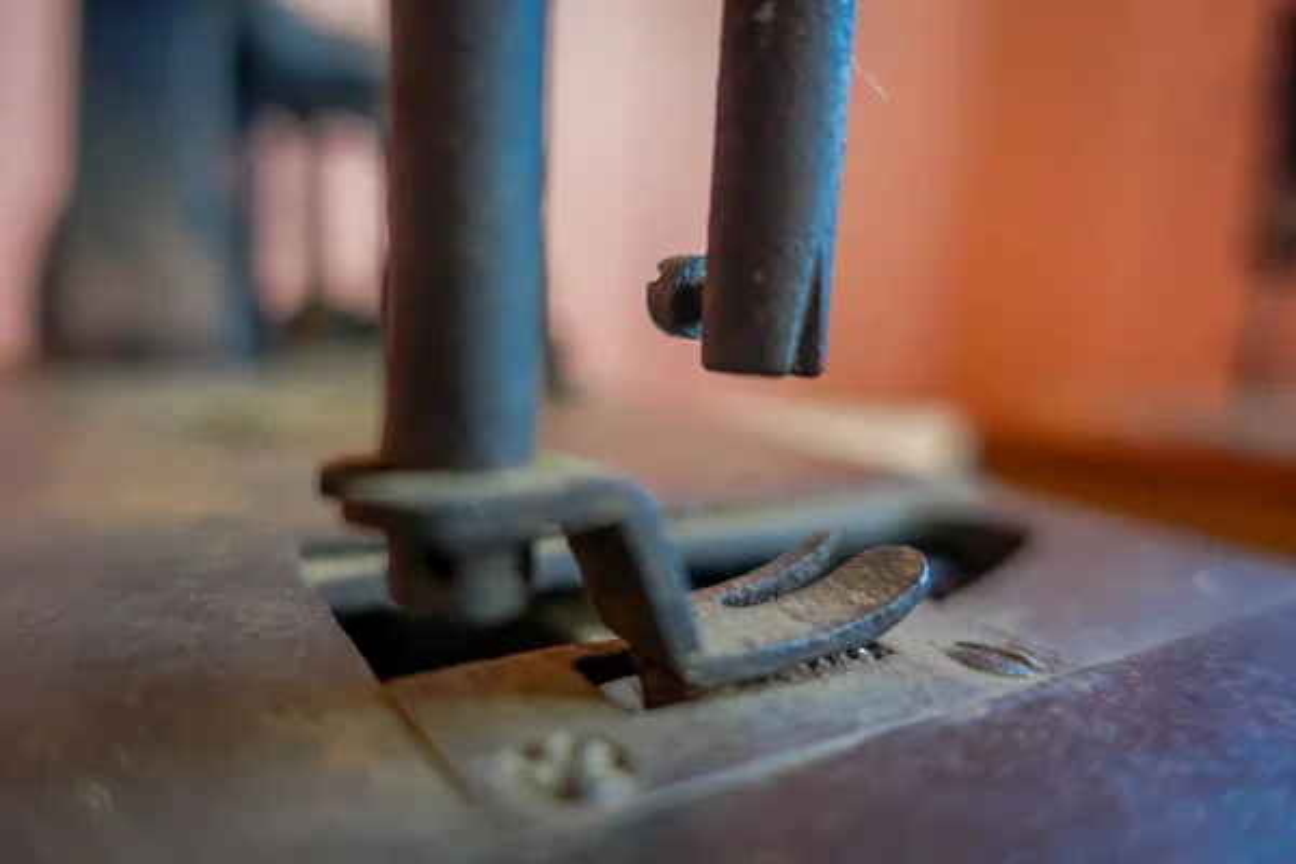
Question: What is the true length of the curved metal lever, not its size in pixels in centimeters? A rough figure will do.
Answer: Around 3 cm.

Question: Let's figure out how wide the curved metal lever is. Answer in centimeters. A rough figure will do.
Answer: Around 1 cm.

Question: Kindly provide the distance between the curved metal lever seen at (x=649, y=567) and the screw head seen at (x=994, y=659). Answer in centimeters. A rough figure will do.
Answer: Around 3 cm.

